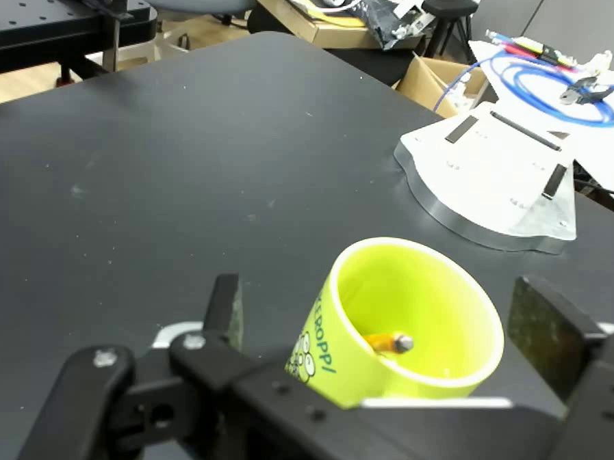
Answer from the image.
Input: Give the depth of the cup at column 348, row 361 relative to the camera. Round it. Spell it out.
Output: Twenty-one centimetres
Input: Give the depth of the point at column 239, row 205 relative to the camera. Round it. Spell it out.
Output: Forty centimetres
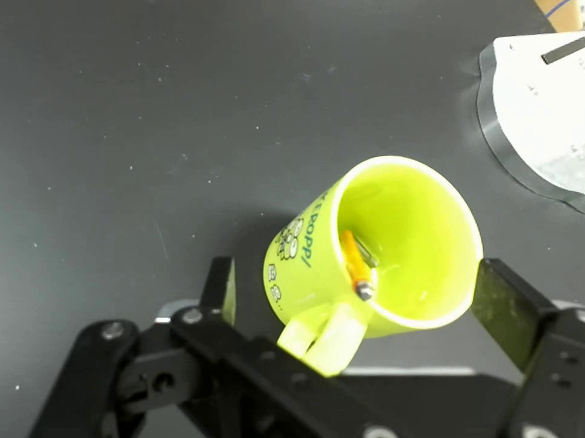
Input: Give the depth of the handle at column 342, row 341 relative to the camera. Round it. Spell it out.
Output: Twenty centimetres
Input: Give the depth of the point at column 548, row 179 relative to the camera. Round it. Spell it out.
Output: Thirty-nine centimetres
